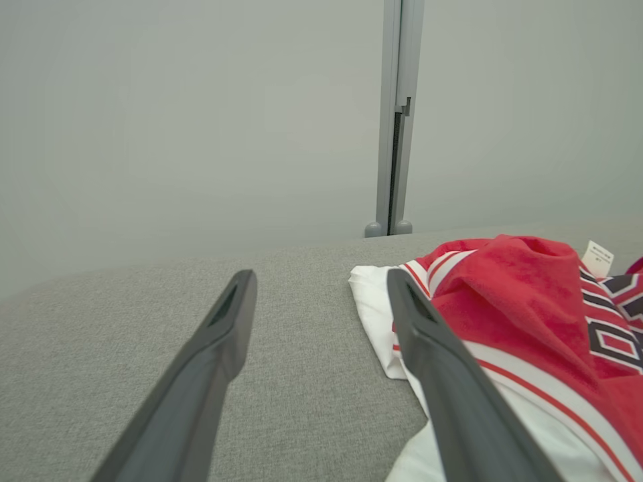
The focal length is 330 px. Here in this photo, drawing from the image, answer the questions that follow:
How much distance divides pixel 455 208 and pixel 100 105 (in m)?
0.763

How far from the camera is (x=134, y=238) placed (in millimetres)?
728

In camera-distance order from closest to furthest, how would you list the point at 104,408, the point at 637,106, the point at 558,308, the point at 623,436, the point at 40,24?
the point at 623,436, the point at 558,308, the point at 104,408, the point at 40,24, the point at 637,106

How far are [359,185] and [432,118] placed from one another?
20.1cm

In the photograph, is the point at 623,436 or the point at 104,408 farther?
the point at 104,408

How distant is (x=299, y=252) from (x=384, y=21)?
463mm

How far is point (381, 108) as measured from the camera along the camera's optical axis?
2.169 feet

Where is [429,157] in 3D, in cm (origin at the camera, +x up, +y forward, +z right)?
(18.0, 71.3, 23.4)

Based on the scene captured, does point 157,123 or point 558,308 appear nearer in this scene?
point 558,308

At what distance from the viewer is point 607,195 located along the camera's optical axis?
0.797 m

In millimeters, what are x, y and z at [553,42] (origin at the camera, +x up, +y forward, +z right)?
(389, 624, 452)

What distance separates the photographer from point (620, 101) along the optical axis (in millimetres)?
687

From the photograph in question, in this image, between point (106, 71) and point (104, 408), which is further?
point (106, 71)

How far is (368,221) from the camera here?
0.774m

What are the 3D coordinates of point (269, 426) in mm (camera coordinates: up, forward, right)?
(-114, 195, -32)

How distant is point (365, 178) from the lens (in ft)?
2.376

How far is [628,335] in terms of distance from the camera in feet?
0.642

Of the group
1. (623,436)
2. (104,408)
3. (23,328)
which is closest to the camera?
(623,436)

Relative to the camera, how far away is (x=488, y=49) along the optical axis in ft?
2.044

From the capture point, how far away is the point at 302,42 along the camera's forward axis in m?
0.594

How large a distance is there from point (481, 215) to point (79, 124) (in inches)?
34.40

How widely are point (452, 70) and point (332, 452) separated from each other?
0.686 m

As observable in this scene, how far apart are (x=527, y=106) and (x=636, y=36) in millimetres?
252
